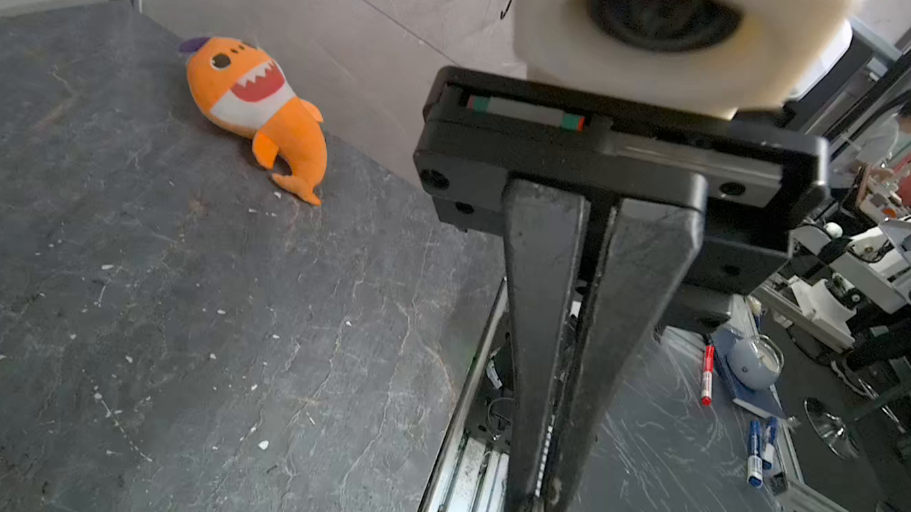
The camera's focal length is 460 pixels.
To fit around the orange shark plush at (x=247, y=100), the fingers should spread 9.0cm.
